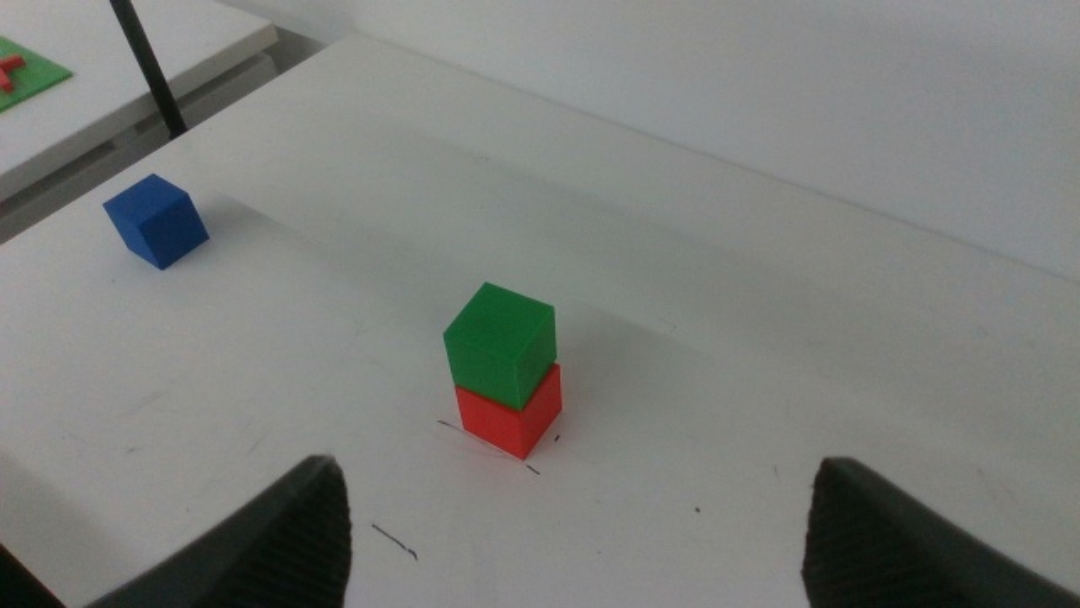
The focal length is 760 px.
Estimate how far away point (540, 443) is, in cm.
52.0
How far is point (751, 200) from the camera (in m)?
0.68
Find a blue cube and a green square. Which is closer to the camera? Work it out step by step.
Blue cube: pixel (152, 211), depth ~ 60.7 cm
Green square: pixel (500, 335), depth ~ 45.5 cm
Comparison: 45.5 < 60.7
Closer: green square
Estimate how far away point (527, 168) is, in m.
0.72
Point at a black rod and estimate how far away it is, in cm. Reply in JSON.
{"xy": [178, 124], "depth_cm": 82.1}
